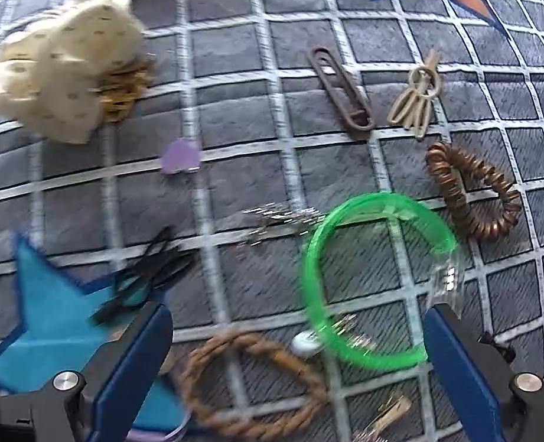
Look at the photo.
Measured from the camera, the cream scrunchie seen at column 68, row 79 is 12.9 cm away.
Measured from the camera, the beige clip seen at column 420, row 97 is 17.5 cm away.
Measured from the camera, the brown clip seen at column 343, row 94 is 17.4 cm away.
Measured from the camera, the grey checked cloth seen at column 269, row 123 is 16.9 cm away.
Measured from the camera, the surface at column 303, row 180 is 16.6 cm away.
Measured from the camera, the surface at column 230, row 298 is 15.5 cm away.
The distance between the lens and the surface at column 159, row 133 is 16.5 cm.
